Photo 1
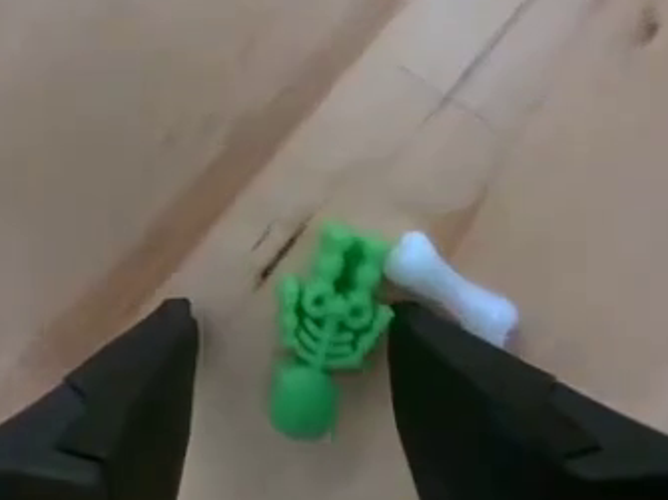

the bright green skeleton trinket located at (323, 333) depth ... 0.105 metres
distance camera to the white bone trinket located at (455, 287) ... 0.113 metres
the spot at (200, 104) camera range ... 0.102 metres
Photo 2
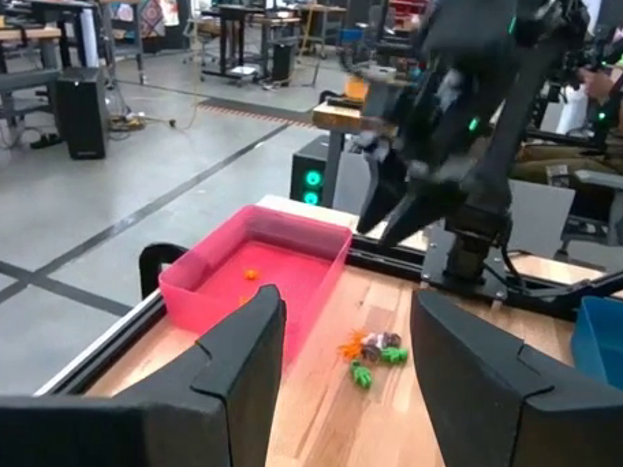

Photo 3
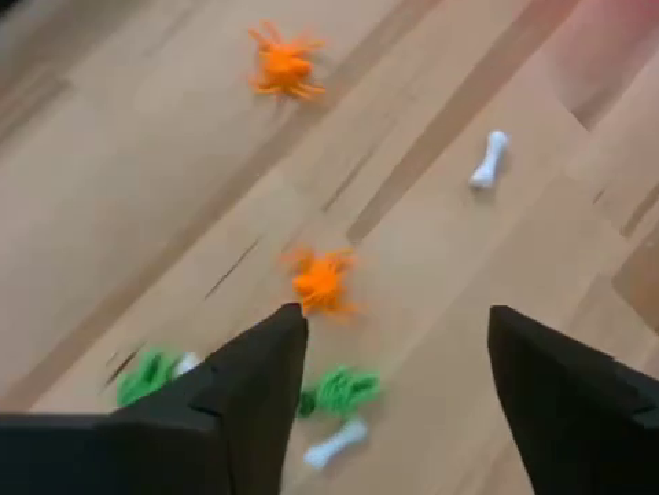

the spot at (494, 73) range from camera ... 0.183 metres
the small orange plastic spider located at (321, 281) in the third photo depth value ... 0.164 metres
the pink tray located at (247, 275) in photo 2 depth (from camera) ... 0.663 metres
